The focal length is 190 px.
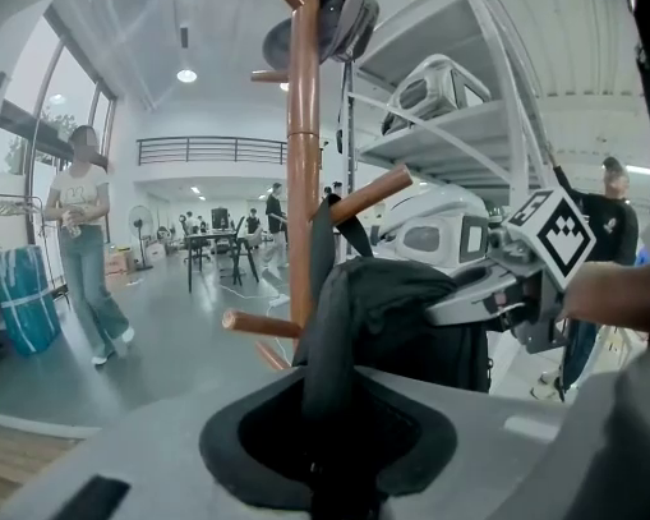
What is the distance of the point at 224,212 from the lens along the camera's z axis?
3499mm

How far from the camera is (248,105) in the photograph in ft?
15.022

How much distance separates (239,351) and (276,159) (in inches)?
230.84

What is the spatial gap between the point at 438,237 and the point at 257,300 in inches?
78.44

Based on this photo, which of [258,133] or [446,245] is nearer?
[446,245]

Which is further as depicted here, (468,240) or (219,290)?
(219,290)

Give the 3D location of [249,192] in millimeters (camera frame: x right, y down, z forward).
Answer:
(-2231, -2039, 5413)

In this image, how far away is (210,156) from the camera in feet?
15.574

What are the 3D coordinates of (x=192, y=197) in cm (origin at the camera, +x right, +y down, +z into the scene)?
(-371.5, -181.0, 470.8)

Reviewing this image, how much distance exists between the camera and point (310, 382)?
90 millimetres

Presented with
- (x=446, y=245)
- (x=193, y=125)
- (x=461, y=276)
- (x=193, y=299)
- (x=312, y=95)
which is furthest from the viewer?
(x=193, y=125)

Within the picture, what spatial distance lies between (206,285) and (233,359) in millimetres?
1773

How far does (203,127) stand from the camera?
4369mm

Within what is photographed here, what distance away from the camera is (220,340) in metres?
1.346

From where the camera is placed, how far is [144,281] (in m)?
2.588

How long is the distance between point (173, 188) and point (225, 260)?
3.300m

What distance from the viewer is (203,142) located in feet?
14.887

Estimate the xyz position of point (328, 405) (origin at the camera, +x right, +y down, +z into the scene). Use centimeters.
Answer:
(0.2, 7.6, 8.5)

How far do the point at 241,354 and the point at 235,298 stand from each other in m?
1.055

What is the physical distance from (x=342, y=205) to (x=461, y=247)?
509 mm

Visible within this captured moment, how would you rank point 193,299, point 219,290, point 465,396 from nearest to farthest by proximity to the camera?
point 465,396 < point 193,299 < point 219,290

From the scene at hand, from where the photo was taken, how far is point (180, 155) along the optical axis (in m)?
4.337
